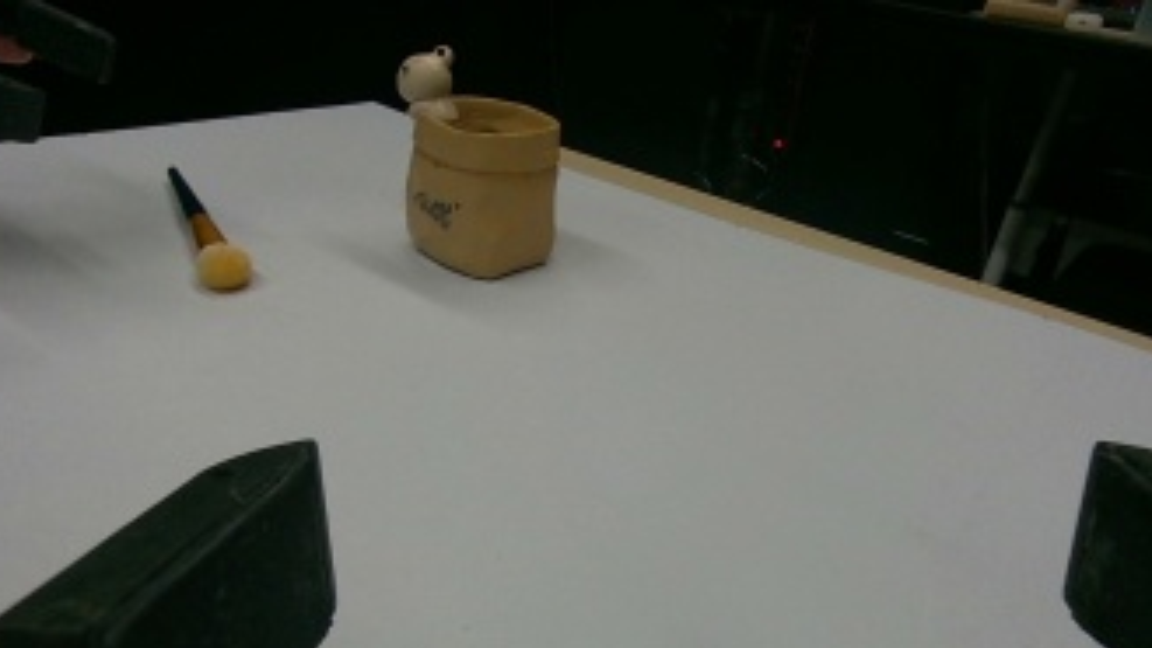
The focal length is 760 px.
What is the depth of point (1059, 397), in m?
0.35
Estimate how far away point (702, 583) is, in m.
0.23
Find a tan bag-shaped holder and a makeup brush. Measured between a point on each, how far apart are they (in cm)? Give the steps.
Tan bag-shaped holder: at (481, 180), depth ≈ 37.7 cm
Makeup brush: at (222, 264), depth ≈ 36.4 cm
Offset across the image ≈ 13.0 cm
Depth offset = 37.7 - 36.4 = 1.3 cm
Distance = √(offset across the image² + depth offset²) = √(13.0² + 1.3²) = 13.1 cm
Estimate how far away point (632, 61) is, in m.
1.78
